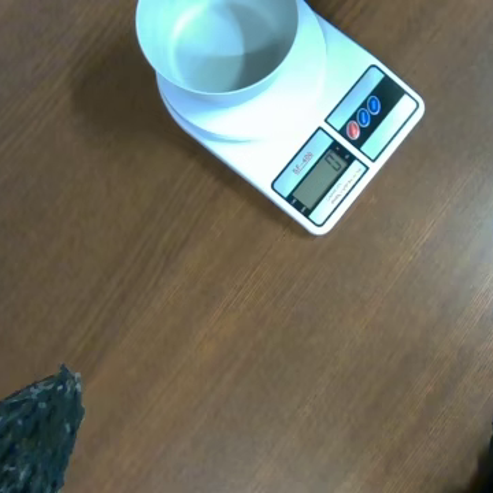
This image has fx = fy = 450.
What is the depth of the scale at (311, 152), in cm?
39.6
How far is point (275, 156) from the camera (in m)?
0.374
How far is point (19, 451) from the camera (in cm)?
7.5
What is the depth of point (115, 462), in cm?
36.7
